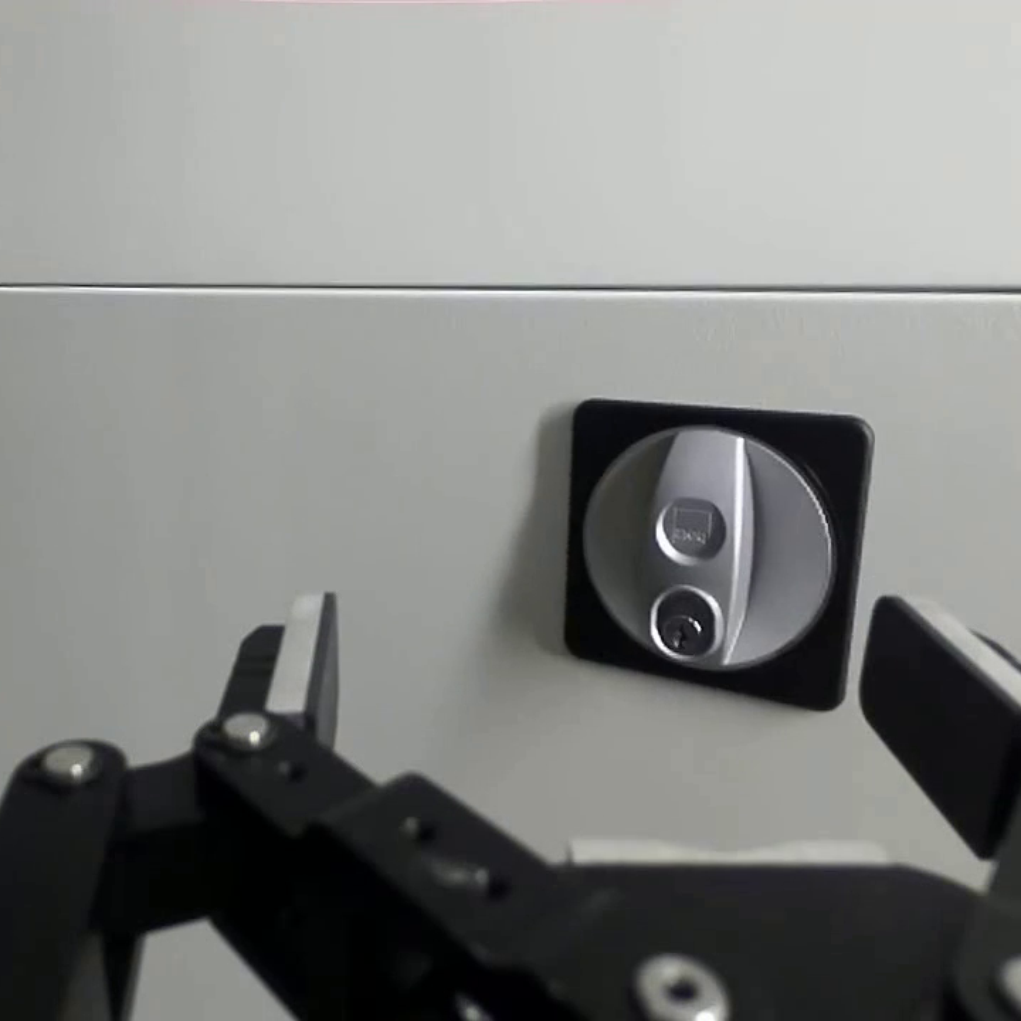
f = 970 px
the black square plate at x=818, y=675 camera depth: 29 cm
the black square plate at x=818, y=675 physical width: 9 cm
